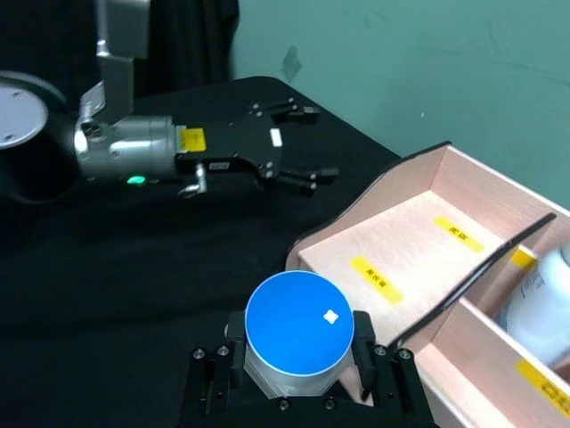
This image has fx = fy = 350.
Prompt: Judging from the image, how far is the point at (113, 254) from the point at (448, 86)? Answer in inches.
Response: 18.6

Prompt: Judging from the image, how far is the point at (490, 209) from the point at (482, 177)? Answer in inches.
Response: 1.2

Prompt: Judging from the image, how far is the point at (550, 315) from the point at (490, 323)? Answer in inches.
Response: 1.4

Prompt: In this photo, does the point at (448, 86) lie less than 11in from the point the shot was taken from?
Response: no

Prompt: Work out how far the point at (550, 315) is from the camera's viewpoint. Answer in inches.
Response: 7.9

Prompt: Which is further into the scene, the point at (113, 254) or the point at (490, 209)?
Response: point at (113, 254)

Prompt: I want to know how far the point at (512, 216) is from the camera. Answer in inches.
Response: 11.9

